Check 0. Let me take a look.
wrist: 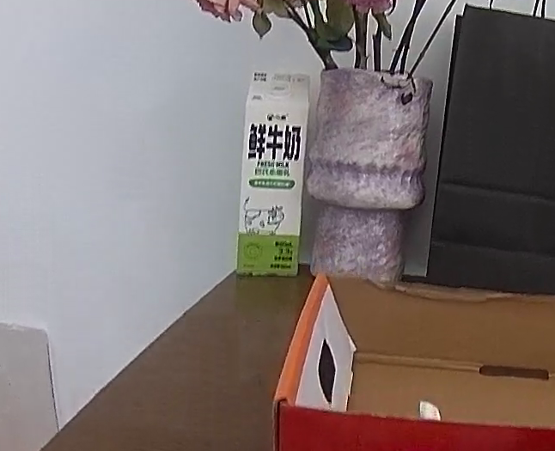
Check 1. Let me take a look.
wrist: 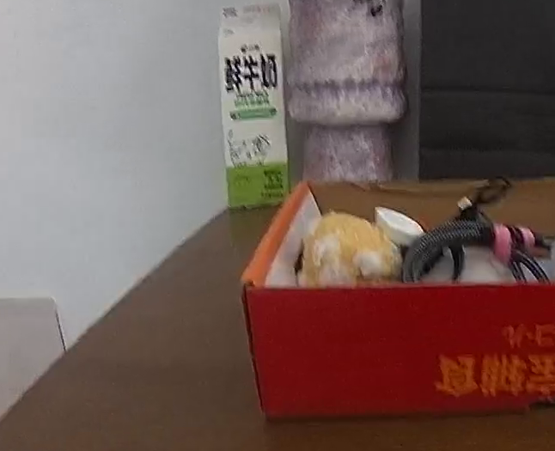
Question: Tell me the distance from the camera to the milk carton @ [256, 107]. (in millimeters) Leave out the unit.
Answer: 734

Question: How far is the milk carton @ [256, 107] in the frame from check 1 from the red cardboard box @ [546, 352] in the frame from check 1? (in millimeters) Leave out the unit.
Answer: 520

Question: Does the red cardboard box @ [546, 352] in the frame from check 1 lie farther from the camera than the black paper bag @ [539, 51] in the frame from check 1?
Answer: nope

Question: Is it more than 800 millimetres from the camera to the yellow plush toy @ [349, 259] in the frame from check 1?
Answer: nope

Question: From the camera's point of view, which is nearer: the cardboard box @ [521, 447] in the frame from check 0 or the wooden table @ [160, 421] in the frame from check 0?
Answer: cardboard box

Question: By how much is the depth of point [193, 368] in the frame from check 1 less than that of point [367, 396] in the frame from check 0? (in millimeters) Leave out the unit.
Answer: 71

